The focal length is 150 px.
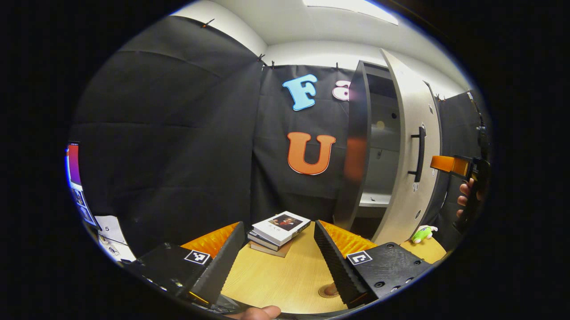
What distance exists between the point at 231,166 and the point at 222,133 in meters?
0.215

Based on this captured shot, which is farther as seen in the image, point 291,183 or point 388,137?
point 291,183

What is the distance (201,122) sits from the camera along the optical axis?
0.582 metres

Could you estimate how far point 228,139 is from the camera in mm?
731

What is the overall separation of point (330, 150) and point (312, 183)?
0.853 ft

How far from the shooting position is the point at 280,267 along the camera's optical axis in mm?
396

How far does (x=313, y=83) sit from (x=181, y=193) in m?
1.134

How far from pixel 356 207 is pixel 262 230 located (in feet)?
1.196

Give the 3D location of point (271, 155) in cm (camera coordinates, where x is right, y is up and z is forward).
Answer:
(-7.5, 4.1, 91.2)

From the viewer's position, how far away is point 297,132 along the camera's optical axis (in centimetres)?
90.0

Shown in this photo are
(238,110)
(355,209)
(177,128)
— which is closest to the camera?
(355,209)

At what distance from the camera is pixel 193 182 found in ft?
1.920

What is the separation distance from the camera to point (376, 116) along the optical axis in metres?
0.611

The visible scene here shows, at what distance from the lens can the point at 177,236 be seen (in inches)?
18.85

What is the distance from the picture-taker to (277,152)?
2.982ft

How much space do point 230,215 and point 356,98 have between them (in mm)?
980

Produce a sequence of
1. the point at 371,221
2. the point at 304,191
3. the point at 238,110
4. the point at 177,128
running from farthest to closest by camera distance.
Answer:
the point at 304,191 > the point at 238,110 > the point at 371,221 > the point at 177,128

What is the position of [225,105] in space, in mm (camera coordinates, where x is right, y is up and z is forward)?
(-313, 346, 676)

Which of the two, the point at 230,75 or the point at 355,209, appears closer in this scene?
the point at 355,209

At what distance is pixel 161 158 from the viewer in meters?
0.446

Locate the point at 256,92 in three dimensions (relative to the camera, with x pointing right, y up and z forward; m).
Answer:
(-0.182, 0.531, 0.852)

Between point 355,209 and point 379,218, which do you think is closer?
point 355,209

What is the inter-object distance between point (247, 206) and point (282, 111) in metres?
0.771
